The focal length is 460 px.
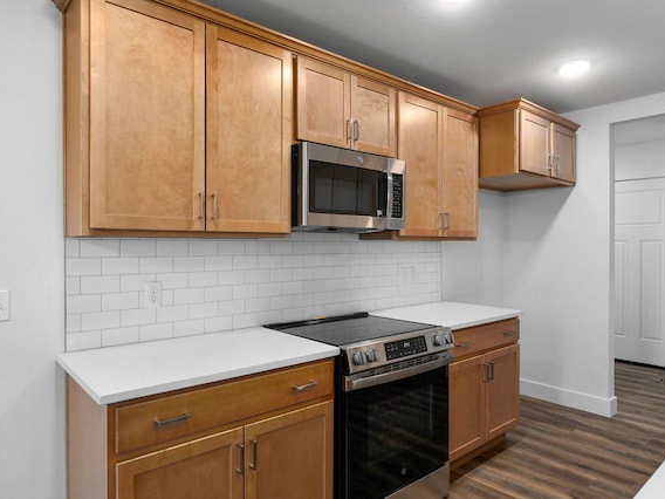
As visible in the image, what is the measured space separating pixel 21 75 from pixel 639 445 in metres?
4.09

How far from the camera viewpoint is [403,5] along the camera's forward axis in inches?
85.3

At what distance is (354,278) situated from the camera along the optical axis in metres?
3.03

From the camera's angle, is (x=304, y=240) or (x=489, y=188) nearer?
(x=304, y=240)

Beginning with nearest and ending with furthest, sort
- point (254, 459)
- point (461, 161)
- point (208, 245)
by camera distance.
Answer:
1. point (254, 459)
2. point (208, 245)
3. point (461, 161)

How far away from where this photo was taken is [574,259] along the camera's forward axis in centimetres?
387

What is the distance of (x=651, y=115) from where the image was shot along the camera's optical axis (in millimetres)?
3481

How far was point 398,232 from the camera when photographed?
2819 millimetres

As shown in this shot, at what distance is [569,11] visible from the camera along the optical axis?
223 centimetres

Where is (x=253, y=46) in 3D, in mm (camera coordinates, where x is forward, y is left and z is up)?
(2100, 362, 929)

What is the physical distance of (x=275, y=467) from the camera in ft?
5.95

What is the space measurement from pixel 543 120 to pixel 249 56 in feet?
7.82

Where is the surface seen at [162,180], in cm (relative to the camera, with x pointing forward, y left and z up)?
(184, 69, 28)

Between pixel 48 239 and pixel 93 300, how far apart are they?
0.31 meters

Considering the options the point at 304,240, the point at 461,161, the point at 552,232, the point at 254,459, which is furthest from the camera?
the point at 552,232

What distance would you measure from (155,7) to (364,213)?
4.50 feet

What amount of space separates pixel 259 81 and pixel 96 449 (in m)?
1.63

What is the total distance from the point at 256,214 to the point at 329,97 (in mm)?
773

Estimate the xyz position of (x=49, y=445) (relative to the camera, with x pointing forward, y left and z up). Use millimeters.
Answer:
(1871, 1160, -804)

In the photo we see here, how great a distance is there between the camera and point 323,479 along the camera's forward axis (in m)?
1.98

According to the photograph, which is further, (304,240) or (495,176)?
(495,176)

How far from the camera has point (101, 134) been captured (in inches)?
66.7

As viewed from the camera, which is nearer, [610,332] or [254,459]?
[254,459]
